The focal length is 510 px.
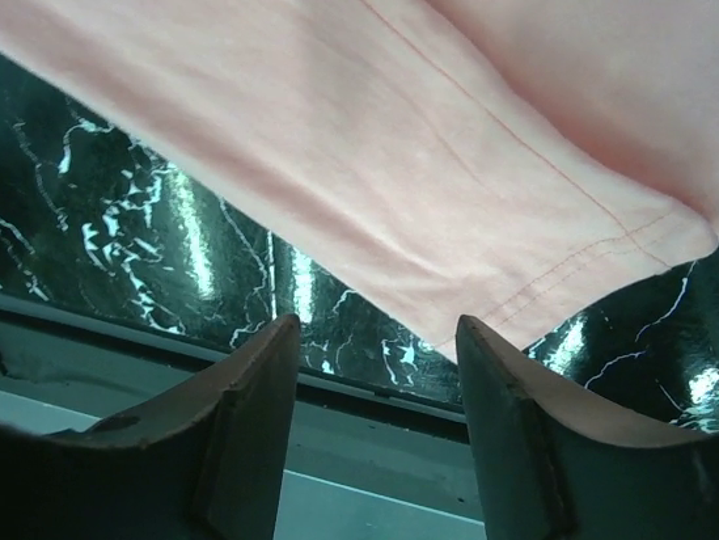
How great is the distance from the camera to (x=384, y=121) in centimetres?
18.0

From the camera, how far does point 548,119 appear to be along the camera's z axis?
0.167m

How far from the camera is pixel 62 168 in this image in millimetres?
246

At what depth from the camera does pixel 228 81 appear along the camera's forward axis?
0.183m

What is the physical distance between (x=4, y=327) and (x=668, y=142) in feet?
1.409

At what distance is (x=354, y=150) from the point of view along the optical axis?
19.2cm

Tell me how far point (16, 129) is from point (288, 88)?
14.2cm

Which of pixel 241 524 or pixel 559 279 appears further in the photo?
pixel 559 279

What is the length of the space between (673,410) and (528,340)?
102 millimetres

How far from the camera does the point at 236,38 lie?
0.558 ft

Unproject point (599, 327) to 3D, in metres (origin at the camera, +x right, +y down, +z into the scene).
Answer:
(0.111, 0.026, 0.232)

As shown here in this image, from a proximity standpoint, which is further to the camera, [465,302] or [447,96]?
[465,302]

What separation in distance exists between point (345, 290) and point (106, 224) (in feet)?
0.419

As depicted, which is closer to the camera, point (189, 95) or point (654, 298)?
point (189, 95)

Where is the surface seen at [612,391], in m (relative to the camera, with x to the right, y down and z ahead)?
(0.133, 0.064, 0.263)

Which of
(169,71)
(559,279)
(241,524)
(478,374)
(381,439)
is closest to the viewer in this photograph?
(241,524)

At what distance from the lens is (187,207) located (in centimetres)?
24.4

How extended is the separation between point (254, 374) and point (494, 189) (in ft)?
0.405

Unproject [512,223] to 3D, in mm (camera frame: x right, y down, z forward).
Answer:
(60, -18, 198)

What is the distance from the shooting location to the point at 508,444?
0.087 m

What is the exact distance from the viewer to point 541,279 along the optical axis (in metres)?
0.213

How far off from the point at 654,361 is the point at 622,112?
13.6cm

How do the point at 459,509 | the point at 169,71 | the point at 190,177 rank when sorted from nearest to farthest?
the point at 169,71, the point at 190,177, the point at 459,509
